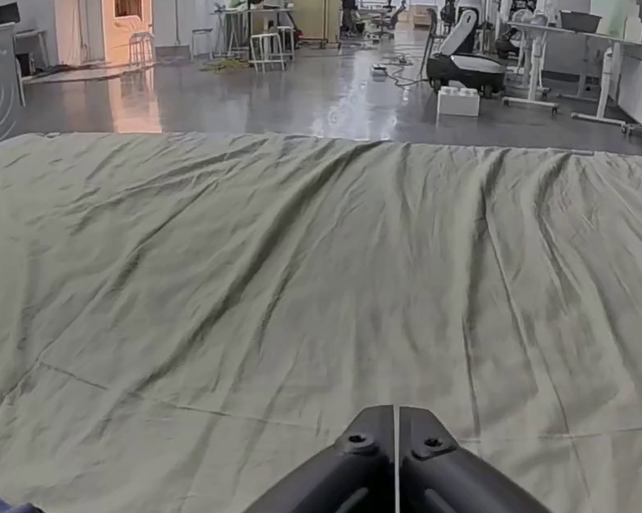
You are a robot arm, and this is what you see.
**For this image, determine the depth of point (397,42). No need to be exact. Tell me briefly.**
Estimated at 6198 millimeters.

**In this picture, how far from the camera is point (587,505)? No need to be exact. Tell me briefly.**
About 259 millimeters.

**Please tell me the depth of point (421,134) as seen from the camera. No need to be exact. Tell me briefly.**
It's about 2946 millimeters away.

**what depth is point (205,363) at
No need to be exact. Tell me briefly.**
Close to 413 millimeters.

